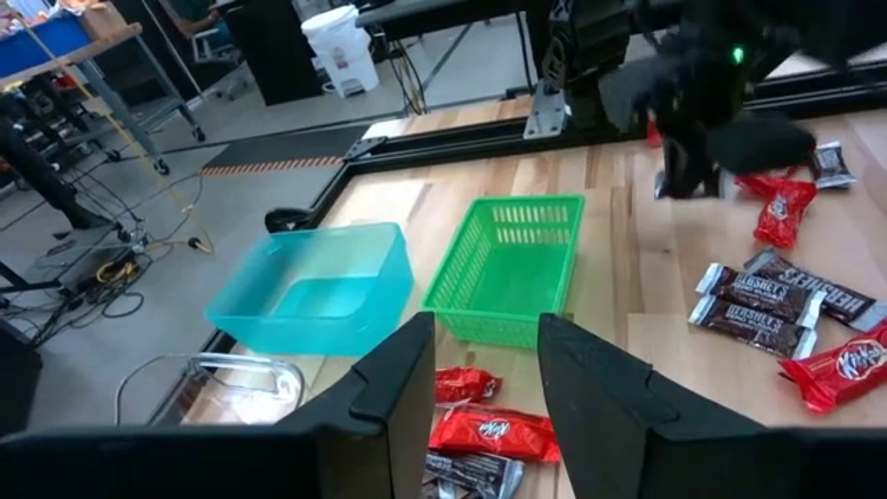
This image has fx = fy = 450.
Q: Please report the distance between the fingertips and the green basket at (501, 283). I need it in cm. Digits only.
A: 33.1
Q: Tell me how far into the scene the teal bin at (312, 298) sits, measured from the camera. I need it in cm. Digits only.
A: 51.0
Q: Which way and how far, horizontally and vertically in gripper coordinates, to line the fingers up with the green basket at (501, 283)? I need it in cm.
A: 4.1 right; 12.2 down
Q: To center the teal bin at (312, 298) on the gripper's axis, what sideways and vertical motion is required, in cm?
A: 16.5 left; 16.7 down
